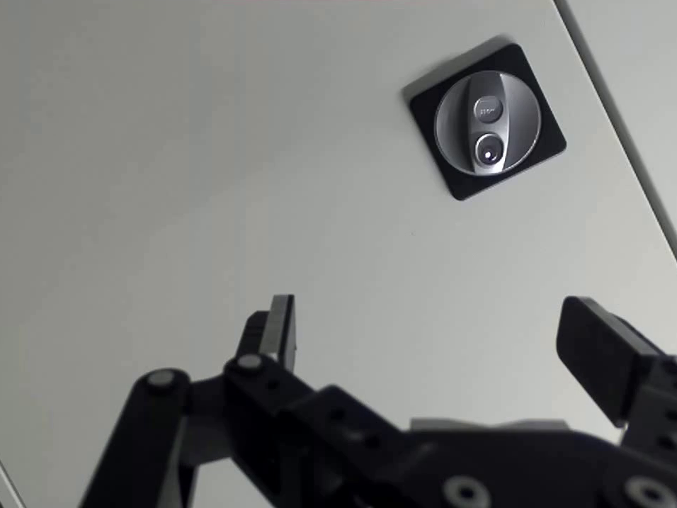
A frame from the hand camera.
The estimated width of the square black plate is 8.7 centimeters.
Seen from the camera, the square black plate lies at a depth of 34.6 centimeters.
